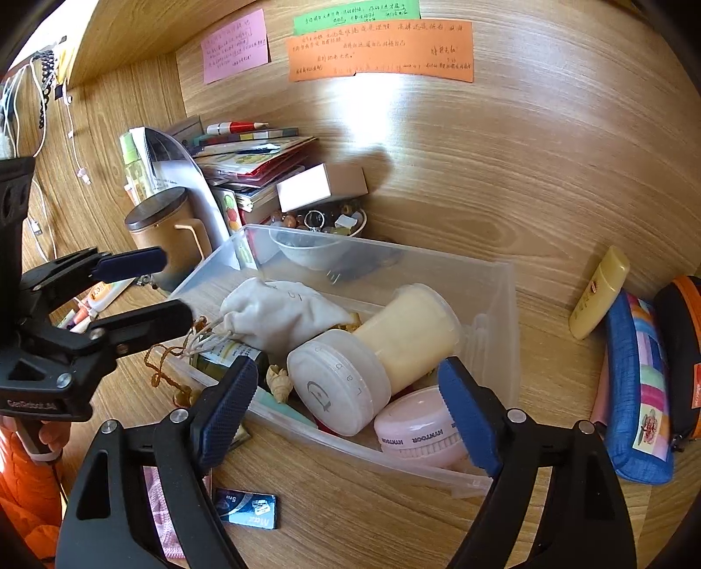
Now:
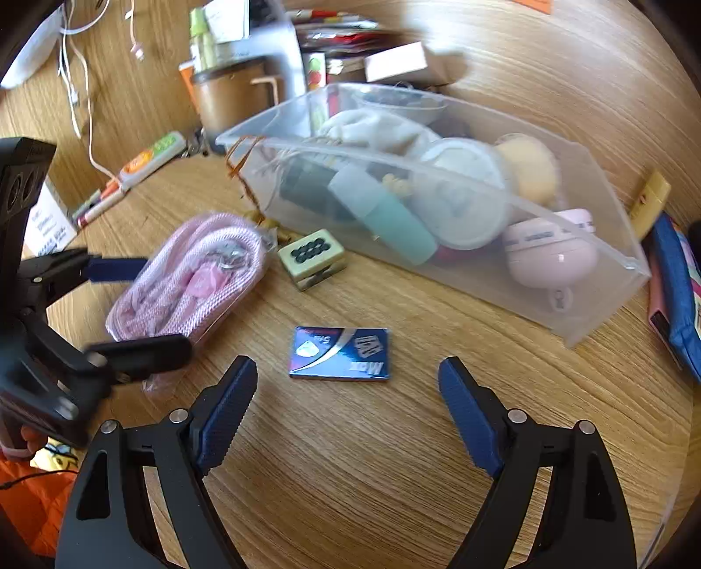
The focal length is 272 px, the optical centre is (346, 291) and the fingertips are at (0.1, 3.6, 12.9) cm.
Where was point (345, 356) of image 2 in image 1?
[245, 512]
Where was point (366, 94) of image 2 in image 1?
[276, 235]
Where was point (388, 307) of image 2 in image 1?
[282, 473]
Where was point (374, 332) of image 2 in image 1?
[264, 497]
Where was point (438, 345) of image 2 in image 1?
[318, 505]
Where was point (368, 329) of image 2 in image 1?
[260, 495]
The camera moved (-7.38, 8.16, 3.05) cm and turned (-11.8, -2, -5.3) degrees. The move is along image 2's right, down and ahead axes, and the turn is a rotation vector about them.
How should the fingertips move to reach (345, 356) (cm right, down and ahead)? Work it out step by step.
Same point in image 1: (245, 512)
Lens distortion: too large to triangulate
Depth ≈ 12.7 cm
Right of the camera = (x - centre x) · depth / focal length = (345 - 346) · 12.7 / 272 = 0.0 cm
Down from the camera = (y - centre y) · depth / focal length = (356 - 291) · 12.7 / 272 = 3.0 cm
Offset = (right, down, depth) - fingertips = (0.0, 3.0, 12.7) - (0.1, 3.6, 12.9) = (-0.1, -0.6, -0.2) cm
Would closing now pinch that exact spot? yes
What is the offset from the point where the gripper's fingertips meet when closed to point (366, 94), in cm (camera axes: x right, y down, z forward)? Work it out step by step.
Same point in image 1: (276, 235)
Lens distortion: too large to triangulate
Depth ≈ 21.9 cm
Right of the camera ≈ 2.1 cm
Down from the camera ≈ -19.7 cm
Offset = (right, down, depth) - fingertips = (2.1, -19.7, 21.9) - (0.1, 3.6, 12.9) = (2.0, -23.3, 9.0) cm
Would closing now pinch that exact spot? no
